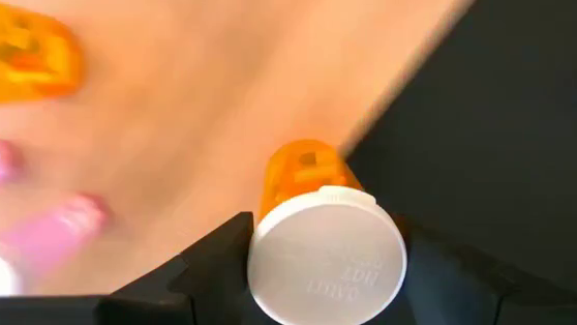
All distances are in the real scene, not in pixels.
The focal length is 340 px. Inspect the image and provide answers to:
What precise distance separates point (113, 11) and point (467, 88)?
195 millimetres

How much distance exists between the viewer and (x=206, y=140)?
0.554ft

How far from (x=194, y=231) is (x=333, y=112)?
9.7 centimetres

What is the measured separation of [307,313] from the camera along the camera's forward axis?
9.0cm

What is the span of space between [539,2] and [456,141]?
3.42 inches

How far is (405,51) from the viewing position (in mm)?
155

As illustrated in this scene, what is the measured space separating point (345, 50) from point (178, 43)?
0.257 feet

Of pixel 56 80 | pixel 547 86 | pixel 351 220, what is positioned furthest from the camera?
pixel 547 86

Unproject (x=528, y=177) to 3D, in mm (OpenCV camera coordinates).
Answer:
(154, 10, 210)

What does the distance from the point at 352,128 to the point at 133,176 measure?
0.115 meters

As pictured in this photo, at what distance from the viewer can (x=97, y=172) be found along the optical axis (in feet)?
0.575

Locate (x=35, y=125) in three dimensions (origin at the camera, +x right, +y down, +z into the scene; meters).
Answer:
(-0.128, -0.019, 0.171)

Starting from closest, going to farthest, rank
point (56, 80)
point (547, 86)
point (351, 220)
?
point (351, 220) < point (56, 80) < point (547, 86)

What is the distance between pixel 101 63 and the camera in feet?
0.530

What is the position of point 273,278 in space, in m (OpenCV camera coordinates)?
(-0.004, 0.031, 0.087)

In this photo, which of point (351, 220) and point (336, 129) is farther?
point (336, 129)

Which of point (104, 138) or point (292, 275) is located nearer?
point (292, 275)

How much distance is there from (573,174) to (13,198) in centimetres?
33.1

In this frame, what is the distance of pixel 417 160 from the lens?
8.29 inches

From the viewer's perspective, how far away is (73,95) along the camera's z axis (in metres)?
0.166

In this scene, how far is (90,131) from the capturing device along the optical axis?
0.170 meters

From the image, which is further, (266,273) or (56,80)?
(56,80)

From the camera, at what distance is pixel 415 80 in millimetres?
199
